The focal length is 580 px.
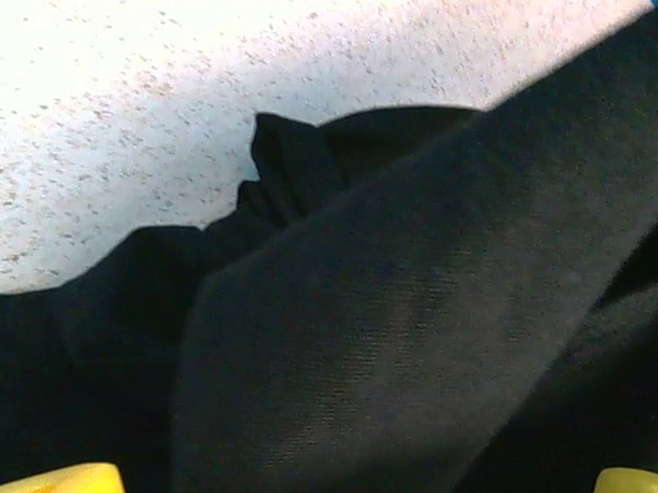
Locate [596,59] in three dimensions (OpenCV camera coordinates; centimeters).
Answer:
(3.7, -2.6, 8.0)

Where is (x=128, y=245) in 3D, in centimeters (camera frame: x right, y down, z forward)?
(-8.3, 0.0, 24.2)

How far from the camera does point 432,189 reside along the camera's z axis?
0.087 meters

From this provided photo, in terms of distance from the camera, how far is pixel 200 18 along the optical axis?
0.398 metres

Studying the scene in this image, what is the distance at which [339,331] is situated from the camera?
3.48 inches

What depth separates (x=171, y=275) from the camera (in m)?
0.235

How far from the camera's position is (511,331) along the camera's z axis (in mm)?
88

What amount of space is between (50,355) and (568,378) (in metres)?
0.197

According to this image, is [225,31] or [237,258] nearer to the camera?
[237,258]

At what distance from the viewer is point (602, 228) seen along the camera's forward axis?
8.2cm

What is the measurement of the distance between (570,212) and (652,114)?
1.6cm

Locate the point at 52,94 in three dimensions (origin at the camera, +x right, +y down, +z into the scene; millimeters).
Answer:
(-156, -85, 333)

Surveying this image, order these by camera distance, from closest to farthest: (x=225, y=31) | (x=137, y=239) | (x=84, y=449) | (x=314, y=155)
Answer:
(x=84, y=449) < (x=137, y=239) < (x=314, y=155) < (x=225, y=31)

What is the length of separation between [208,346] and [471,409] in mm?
47

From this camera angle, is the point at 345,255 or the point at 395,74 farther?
the point at 395,74

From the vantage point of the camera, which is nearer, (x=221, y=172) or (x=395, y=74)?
(x=221, y=172)

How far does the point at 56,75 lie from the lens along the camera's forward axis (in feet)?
1.117

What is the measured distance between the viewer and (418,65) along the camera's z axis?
44.0 cm

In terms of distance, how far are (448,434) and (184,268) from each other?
0.162 metres

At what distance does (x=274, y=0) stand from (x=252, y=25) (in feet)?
0.116

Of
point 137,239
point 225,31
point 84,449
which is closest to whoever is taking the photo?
point 84,449

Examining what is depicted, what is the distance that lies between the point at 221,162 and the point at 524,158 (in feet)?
0.915

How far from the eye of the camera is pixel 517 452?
134 millimetres
